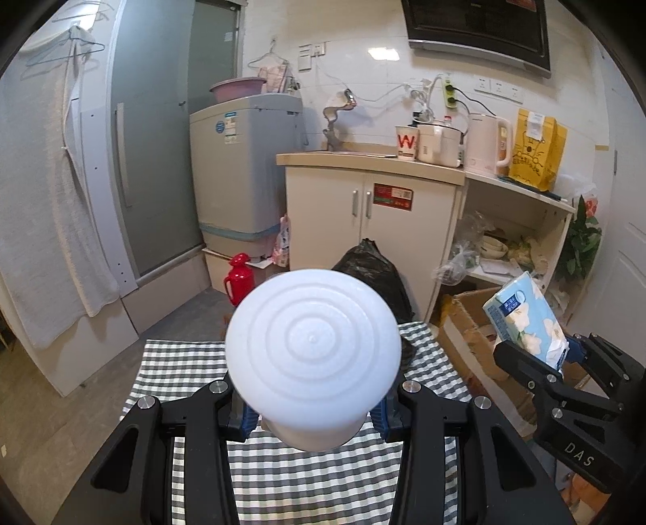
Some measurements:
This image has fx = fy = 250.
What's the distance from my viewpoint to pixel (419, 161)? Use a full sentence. In camera coordinates, pixel (419, 161) has a depth of 75.2 centimeters.
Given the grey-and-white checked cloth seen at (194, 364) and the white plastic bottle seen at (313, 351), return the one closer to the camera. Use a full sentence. Looking at the grey-and-white checked cloth seen at (194, 364) and the white plastic bottle seen at (313, 351), the camera sits closer to the white plastic bottle.
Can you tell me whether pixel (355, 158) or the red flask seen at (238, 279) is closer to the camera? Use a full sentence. Of pixel (355, 158) and the red flask seen at (238, 279), nearest the camera position is pixel (355, 158).
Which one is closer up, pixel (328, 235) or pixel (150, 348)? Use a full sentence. Looking at pixel (328, 235) and pixel (150, 348), what sits nearer the lens is pixel (150, 348).
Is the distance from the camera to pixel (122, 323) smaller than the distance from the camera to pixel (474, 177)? no
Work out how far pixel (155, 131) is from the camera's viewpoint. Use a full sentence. Along the camera's viewing axis, pixel (155, 131) is 89.1 centimeters out.
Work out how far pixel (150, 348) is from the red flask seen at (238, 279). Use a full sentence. The 3D distance between pixel (150, 348) and the red flask seen at (238, 279) comes to 70.5 centimeters.
